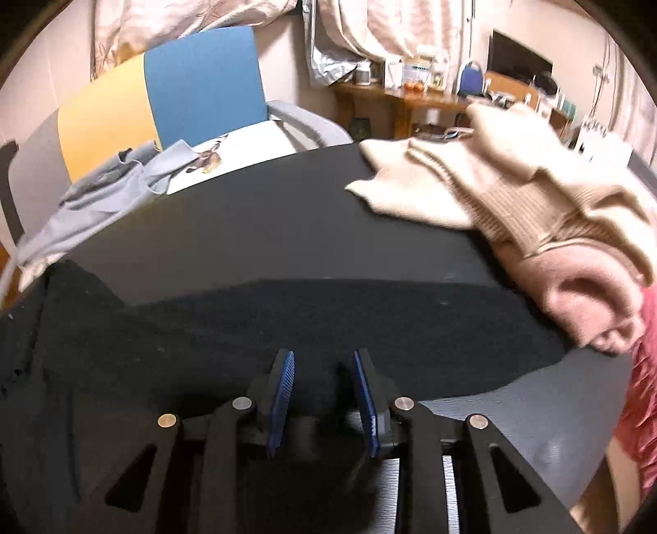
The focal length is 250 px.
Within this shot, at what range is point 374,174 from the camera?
315 mm

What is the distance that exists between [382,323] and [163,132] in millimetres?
864

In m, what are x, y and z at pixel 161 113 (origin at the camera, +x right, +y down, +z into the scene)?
(-0.515, -0.553, 0.541)

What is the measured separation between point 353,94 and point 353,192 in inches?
33.64

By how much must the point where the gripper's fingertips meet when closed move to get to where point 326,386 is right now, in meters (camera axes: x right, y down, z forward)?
(0.001, 0.027, 0.021)

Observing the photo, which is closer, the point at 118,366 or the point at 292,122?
the point at 118,366

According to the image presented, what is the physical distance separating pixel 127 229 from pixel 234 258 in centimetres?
21.5

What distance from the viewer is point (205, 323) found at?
0.182m

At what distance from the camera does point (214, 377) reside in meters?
0.155

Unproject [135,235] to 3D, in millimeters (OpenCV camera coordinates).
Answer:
(-250, -68, 266)

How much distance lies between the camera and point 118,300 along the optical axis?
0.198 metres

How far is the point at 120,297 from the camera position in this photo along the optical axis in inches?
7.92

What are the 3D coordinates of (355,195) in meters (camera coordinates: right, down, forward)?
(0.039, -0.106, 0.282)

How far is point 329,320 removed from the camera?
181mm

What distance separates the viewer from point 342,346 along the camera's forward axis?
16.8 centimetres

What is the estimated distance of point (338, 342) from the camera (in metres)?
0.170

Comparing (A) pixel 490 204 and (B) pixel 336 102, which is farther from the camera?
(B) pixel 336 102

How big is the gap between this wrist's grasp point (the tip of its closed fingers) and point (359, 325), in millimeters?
55

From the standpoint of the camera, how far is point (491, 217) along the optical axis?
20.0cm

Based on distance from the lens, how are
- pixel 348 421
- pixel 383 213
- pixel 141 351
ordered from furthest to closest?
pixel 383 213, pixel 141 351, pixel 348 421

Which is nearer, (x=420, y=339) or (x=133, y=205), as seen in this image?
(x=420, y=339)

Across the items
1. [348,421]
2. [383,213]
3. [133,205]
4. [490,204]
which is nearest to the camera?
[348,421]

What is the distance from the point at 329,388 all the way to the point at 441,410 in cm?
7.5

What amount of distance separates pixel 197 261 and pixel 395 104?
2.783ft

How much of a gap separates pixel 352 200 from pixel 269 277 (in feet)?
0.451

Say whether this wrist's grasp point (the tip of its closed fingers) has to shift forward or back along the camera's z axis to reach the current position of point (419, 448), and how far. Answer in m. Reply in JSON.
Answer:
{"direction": "back", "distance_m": 0.074}

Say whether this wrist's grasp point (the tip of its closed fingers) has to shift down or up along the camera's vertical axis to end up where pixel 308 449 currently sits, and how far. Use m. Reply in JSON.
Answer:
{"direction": "down", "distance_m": 0.060}
